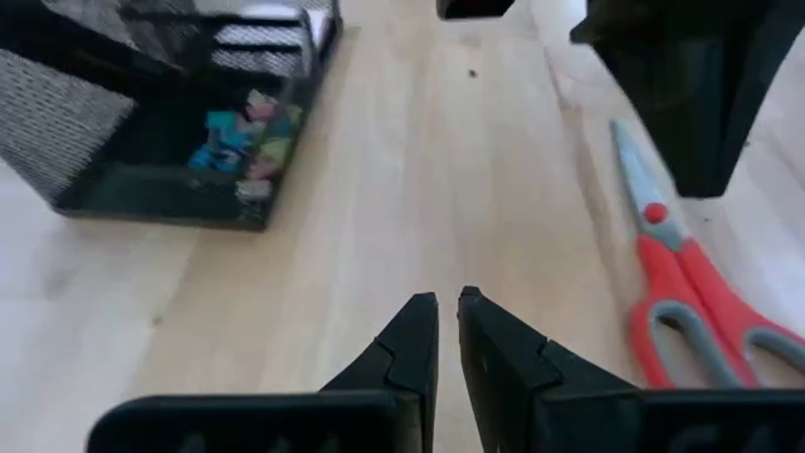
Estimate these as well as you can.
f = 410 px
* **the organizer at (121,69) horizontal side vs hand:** left
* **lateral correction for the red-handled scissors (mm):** 110 to the right
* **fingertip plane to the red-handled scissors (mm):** 53
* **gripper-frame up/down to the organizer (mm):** 62 up
